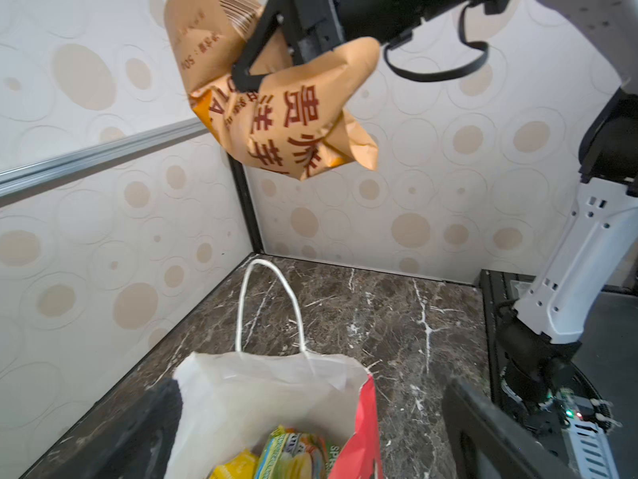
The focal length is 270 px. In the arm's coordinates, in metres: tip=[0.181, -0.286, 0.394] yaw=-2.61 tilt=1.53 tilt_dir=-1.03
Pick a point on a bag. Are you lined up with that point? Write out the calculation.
Bag: at (245, 393)
Spot straight below the gripper: below the image
Offset right in the image ≈ -0.120 m
Offset up in the image ≈ 0.152 m
Image right, in the arm's axes = (cos(yaw), sin(yaw)) = (cos(-2.61), sin(-2.61)) = (-0.862, -0.507)
Image up, in the arm's axes = (-sin(yaw), cos(yaw)) = (0.507, -0.862)
Move = offset right × image right + offset up × image up = -0.120 × (-0.862, -0.507) + 0.152 × (0.507, -0.862) = (0.181, -0.070) m
Goal = tip + move = (0.181, -0.286) + (0.181, -0.070) = (0.362, -0.356) m
Distance to move = √(0.181² + (-0.070)²) = 0.194 m
Lined up (within 0.02 m)? 0.194 ≥ 0.02, so no
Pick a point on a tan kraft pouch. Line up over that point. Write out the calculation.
Tan kraft pouch: at (287, 130)
Spot straight below the gripper: below the image
Offset right in the image ≈ -0.007 m
Offset up in the image ≈ 0.158 m
Image right, in the arm's axes = (cos(yaw), sin(yaw)) = (cos(-2.61), sin(-2.61)) = (-0.862, -0.507)
Image up, in the arm's axes = (-sin(yaw), cos(yaw)) = (0.507, -0.862)
Move = offset right × image right + offset up × image up = -0.007 × (-0.862, -0.507) + 0.158 × (0.507, -0.862) = (0.086, -0.133) m
Goal = tip + move = (0.181, -0.286) + (0.086, -0.133) = (0.267, -0.419) m
Distance to move = √(0.086² + (-0.133)²) = 0.158 m
Already lined up (within 0.02 m)? 0.158 ≥ 0.02, so no
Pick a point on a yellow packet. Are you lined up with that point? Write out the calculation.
Yellow packet: at (242, 463)
Spot straight below the gripper: below the image
Offset right in the image ≈ -0.133 m
Offset up in the image ≈ 0.109 m
Image right, in the arm's axes = (cos(yaw), sin(yaw)) = (cos(-2.61), sin(-2.61)) = (-0.862, -0.507)
Image up, in the arm's axes = (-sin(yaw), cos(yaw)) = (0.507, -0.862)
Move = offset right × image right + offset up × image up = -0.133 × (-0.862, -0.507) + 0.109 × (0.507, -0.862) = (0.170, -0.027) m
Goal = tip + move = (0.181, -0.286) + (0.170, -0.027) = (0.351, -0.313) m
Distance to move = √(0.170² + (-0.027)²) = 0.172 m
Lined up (within 0.02 m)? 0.172 ≥ 0.02, so no
